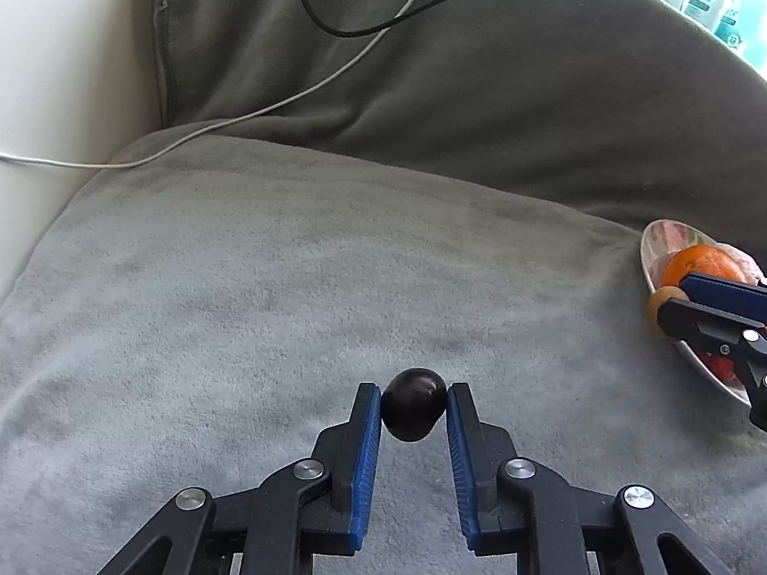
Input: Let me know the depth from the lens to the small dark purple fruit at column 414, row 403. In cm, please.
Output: 11.0 cm
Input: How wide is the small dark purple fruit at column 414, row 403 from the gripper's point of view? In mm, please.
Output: 18 mm
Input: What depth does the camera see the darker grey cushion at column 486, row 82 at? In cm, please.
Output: 25.6 cm
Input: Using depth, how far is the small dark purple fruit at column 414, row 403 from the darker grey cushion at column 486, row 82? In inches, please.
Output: 9.6 in
